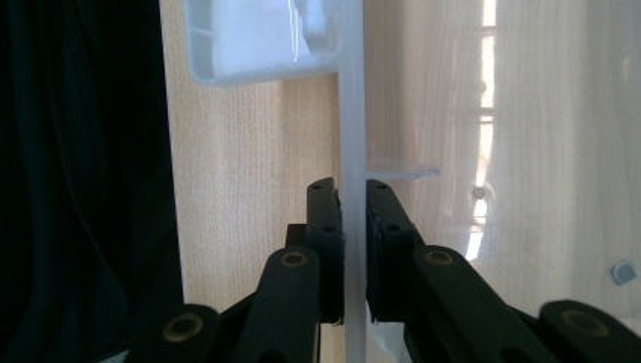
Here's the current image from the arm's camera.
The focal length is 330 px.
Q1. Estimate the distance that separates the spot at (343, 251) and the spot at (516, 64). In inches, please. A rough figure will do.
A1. 6 in

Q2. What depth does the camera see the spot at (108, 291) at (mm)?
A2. 213 mm

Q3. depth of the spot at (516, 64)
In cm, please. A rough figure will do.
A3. 16 cm

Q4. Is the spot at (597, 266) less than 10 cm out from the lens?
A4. no

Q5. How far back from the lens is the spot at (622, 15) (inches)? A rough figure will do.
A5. 6 in

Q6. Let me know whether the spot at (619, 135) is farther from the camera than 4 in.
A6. yes

